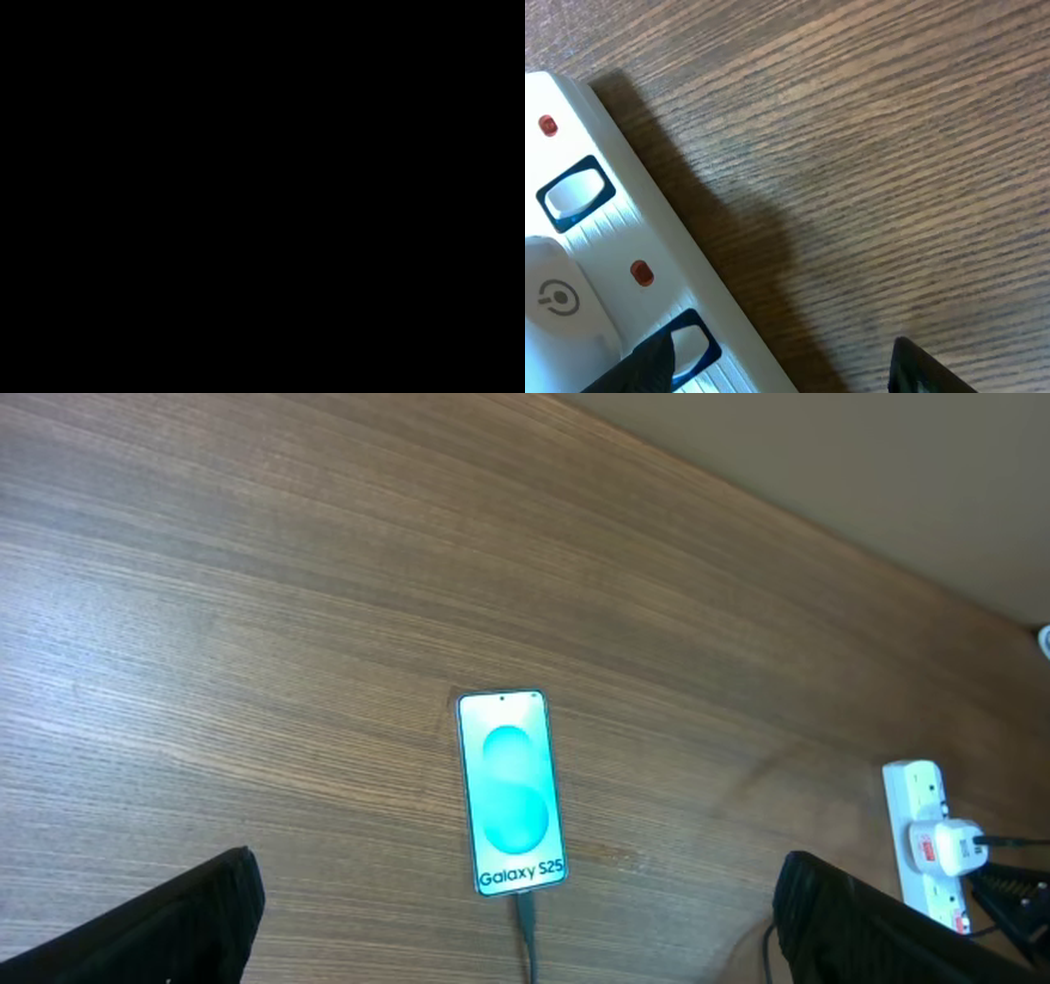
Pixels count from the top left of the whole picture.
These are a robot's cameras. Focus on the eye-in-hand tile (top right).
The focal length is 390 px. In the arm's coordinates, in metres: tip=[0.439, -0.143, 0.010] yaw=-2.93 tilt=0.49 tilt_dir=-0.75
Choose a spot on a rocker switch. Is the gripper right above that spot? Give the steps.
Rocker switch: pixel (694, 344)
Where the gripper would land: (801, 330)
Offset right in the image ≈ -0.026 m
Offset up in the image ≈ -0.001 m
Image right, in the arm's axes = (cos(yaw), sin(yaw)) = (cos(-2.93), sin(-2.93)) = (-0.978, -0.210)
Image up, in the arm's axes = (-sin(yaw), cos(yaw)) = (0.210, -0.978)
Move = offset right × image right + offset up × image up = -0.026 × (-0.978, -0.210) + (-0.001) × (0.210, -0.978) = (0.025, 0.006) m
New position = tip + move = (0.439, -0.143) + (0.025, 0.006) = (0.464, -0.137) m
Length of the move = √(0.025² + 0.006²) = 0.026 m
Lined up (within 0.02 m)? 0.026 ≥ 0.02, so no
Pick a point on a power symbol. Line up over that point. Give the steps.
Power symbol: pixel (559, 297)
Where the gripper would land: (801, 330)
Offset right in the image ≈ -0.051 m
Offset up in the image ≈ 0.014 m
Image right, in the arm's axes = (cos(yaw), sin(yaw)) = (cos(-2.93), sin(-2.93)) = (-0.978, -0.210)
Image up, in the arm's axes = (-sin(yaw), cos(yaw)) = (0.210, -0.978)
Move = offset right × image right + offset up × image up = -0.051 × (-0.978, -0.210) + 0.014 × (0.210, -0.978) = (0.053, -0.003) m
New position = tip + move = (0.439, -0.143) + (0.053, -0.003) = (0.492, -0.146) m
Length of the move = √(0.053² + (-0.003)²) = 0.053 m
Already lined up (within 0.02 m)? 0.053 ≥ 0.02, so no
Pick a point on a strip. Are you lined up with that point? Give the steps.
Strip: pixel (583, 131)
Where the gripper would land: (801, 330)
Offset right in the image ≈ -0.062 m
Offset up in the image ≈ 0.058 m
Image right, in the arm's axes = (cos(yaw), sin(yaw)) = (cos(-2.93), sin(-2.93)) = (-0.978, -0.210)
Image up, in the arm's axes = (-sin(yaw), cos(yaw)) = (0.210, -0.978)
Move = offset right × image right + offset up × image up = -0.062 × (-0.978, -0.210) + 0.058 × (0.210, -0.978) = (0.073, -0.044) m
New position = tip + move = (0.439, -0.143) + (0.073, -0.044) = (0.512, -0.187) m
Length of the move = √(0.073² + (-0.044)²) = 0.085 m
Lined up (within 0.02 m)? 0.085 ≥ 0.02, so no
